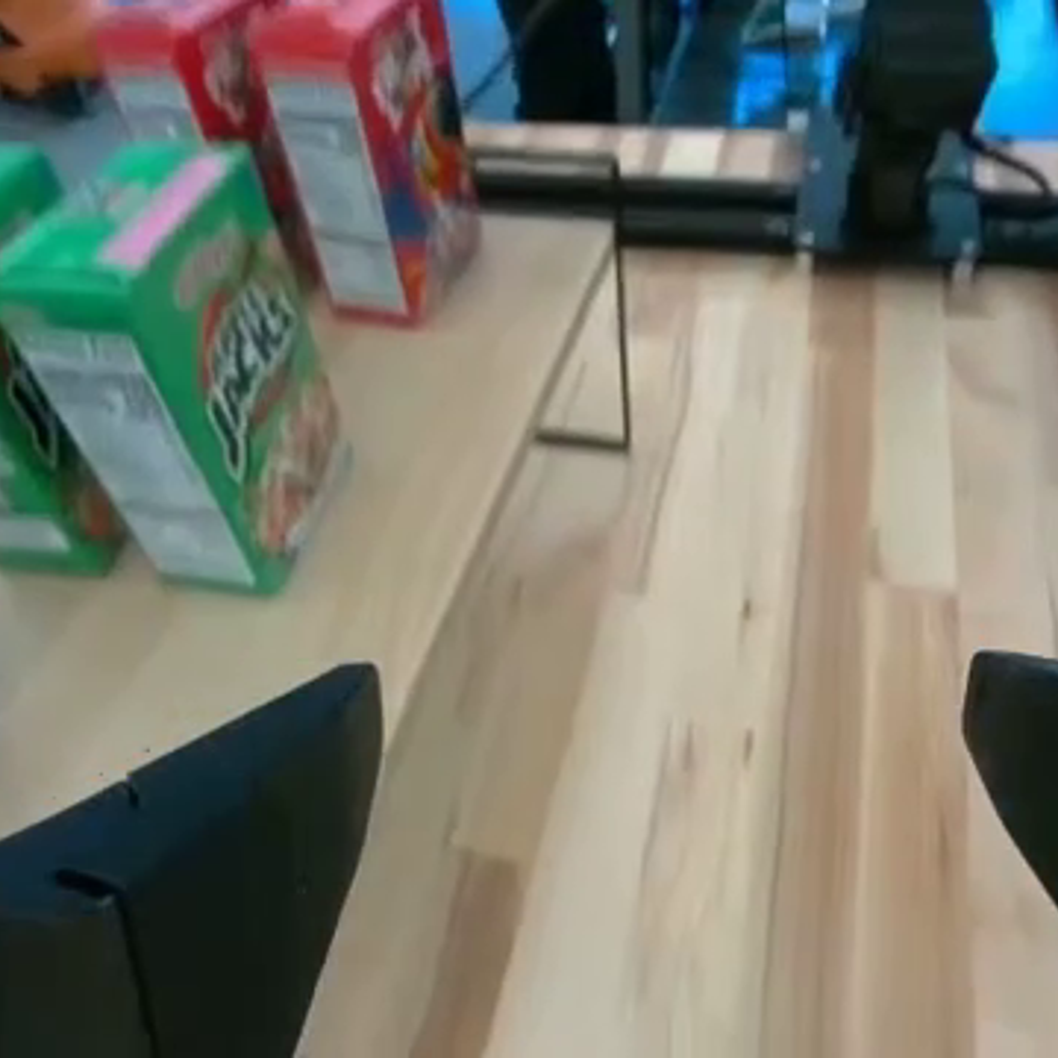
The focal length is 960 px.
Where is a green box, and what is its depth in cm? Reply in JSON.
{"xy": [139, 292], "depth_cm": 23.1}
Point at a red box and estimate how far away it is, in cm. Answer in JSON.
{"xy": [348, 54], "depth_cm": 31.6}
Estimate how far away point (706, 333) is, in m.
0.642
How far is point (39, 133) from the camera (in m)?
2.904
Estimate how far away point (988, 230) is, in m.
0.665
